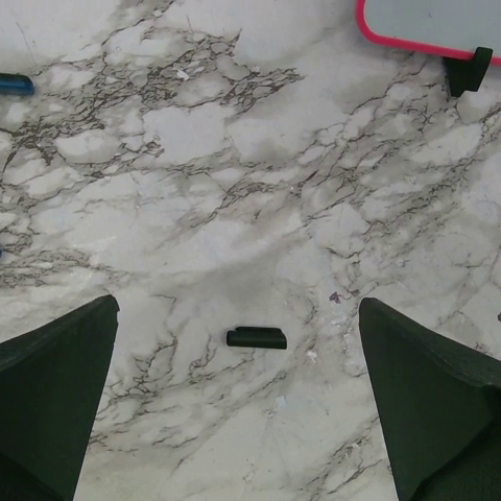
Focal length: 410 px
(1) Which direction, right or left as seen in the image, should the black clip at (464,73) be nudged to get it closer to the short black open-ended tube?
Solution: Left.
(2) If the image were flipped vertically, which would be further left, the short black open-ended tube or the black clip?
Solution: The short black open-ended tube.
